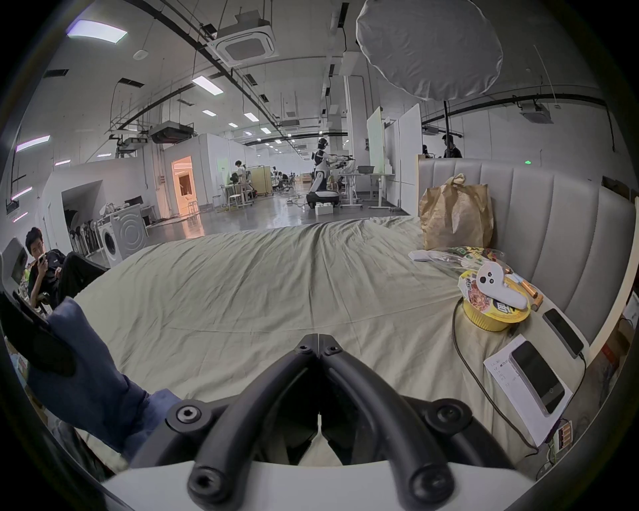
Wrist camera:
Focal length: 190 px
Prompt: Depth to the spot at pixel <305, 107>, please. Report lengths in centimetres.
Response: 589 cm

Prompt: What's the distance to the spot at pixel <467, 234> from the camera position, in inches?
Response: 19 in

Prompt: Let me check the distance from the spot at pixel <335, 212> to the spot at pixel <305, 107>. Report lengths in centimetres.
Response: 549 cm

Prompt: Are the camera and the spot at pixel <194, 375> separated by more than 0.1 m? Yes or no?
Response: yes

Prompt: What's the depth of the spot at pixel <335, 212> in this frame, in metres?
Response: 3.60 m

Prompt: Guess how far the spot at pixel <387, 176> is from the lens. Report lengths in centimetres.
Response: 382 cm

